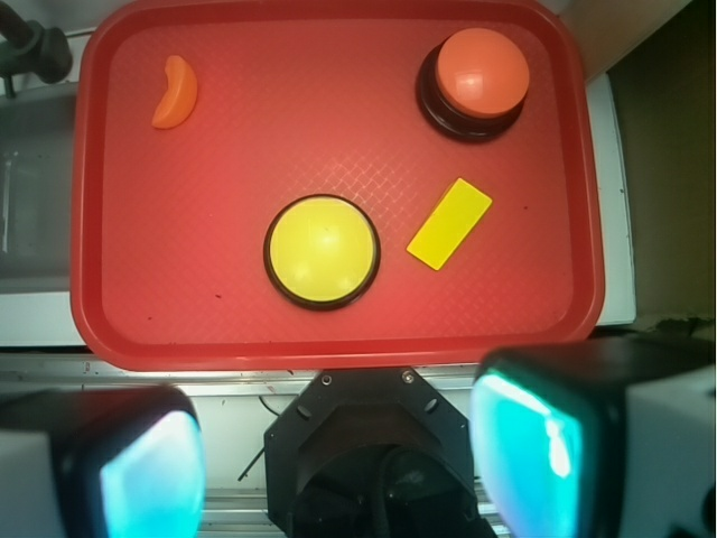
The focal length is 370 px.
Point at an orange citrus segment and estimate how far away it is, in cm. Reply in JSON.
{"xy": [176, 93], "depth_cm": 31.0}
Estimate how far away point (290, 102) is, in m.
0.322
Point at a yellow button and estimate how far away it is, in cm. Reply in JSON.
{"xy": [322, 250], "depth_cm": 27.6}
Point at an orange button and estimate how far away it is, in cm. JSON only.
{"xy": [482, 71], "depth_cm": 28.1}
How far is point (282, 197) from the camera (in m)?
0.317
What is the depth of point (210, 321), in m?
0.311
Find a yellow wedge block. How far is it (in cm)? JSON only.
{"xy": [450, 223], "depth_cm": 30.9}
